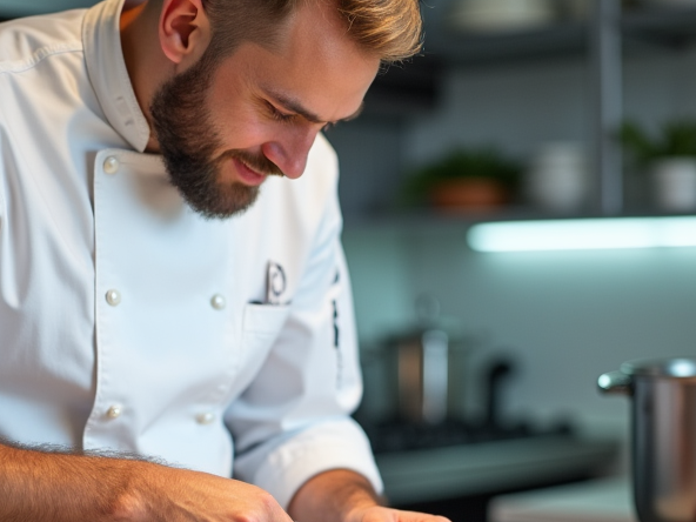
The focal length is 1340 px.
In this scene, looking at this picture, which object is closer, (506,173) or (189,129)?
(189,129)

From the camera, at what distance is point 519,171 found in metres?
3.51

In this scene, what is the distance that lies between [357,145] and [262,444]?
206cm

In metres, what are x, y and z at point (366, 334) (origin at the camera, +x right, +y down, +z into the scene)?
(0.05, 0.21, 3.84)

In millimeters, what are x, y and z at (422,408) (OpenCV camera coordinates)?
(199, 394, 3562)

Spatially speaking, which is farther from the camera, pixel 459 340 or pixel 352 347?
pixel 459 340

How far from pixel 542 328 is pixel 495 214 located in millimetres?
446

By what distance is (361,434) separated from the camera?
1813 mm

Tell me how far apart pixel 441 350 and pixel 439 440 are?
51 centimetres

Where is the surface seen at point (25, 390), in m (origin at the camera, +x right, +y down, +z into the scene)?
(-0.36, 0.15, 1.49)

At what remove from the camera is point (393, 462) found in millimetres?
2822

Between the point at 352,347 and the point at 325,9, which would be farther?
the point at 352,347

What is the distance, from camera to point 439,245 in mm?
3856

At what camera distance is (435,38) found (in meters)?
3.55

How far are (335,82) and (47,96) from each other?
35 centimetres

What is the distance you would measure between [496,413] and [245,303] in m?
2.00

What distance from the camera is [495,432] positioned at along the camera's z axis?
329 centimetres

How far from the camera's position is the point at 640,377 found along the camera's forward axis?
1758 millimetres

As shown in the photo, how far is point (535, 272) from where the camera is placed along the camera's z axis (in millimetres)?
3650

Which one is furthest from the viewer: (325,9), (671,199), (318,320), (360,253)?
(360,253)

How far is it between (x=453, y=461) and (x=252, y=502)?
1727 millimetres

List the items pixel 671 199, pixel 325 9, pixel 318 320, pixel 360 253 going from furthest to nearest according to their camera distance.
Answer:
pixel 360 253 → pixel 671 199 → pixel 318 320 → pixel 325 9

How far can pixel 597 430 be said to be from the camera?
346 cm
